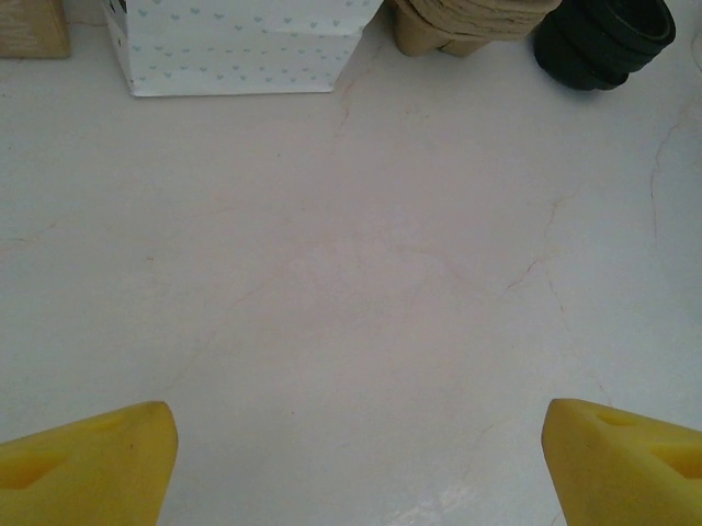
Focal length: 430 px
estimated depth of the tabletop near (351,275): 237 millimetres
front-most of the lids near (603,37), the point at (671,465): The point at (671,465)
deeper object, the point at (650,109) vs the point at (587,327): The point at (650,109)
more distant: the point at (527,45) or the point at (351,199): The point at (527,45)
